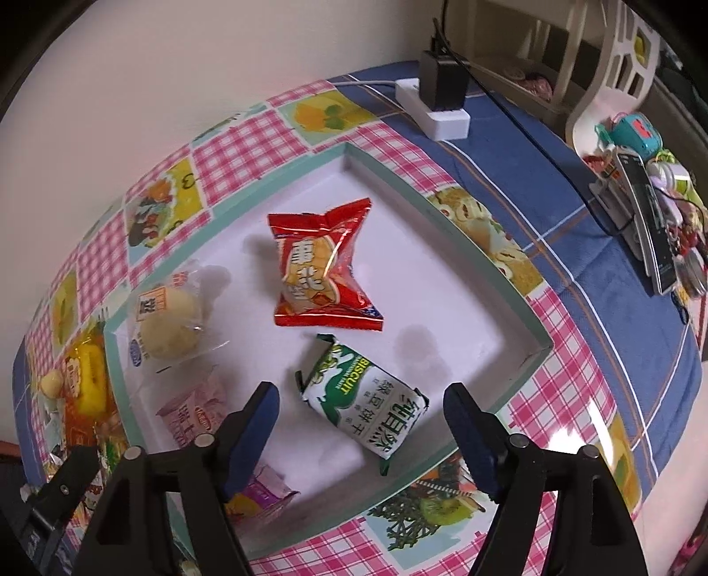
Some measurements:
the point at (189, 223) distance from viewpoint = 23.7cm
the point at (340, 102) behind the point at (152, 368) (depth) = 14.7cm
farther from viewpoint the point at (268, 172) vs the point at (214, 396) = The point at (268, 172)
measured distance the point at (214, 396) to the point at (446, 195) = 23.7cm
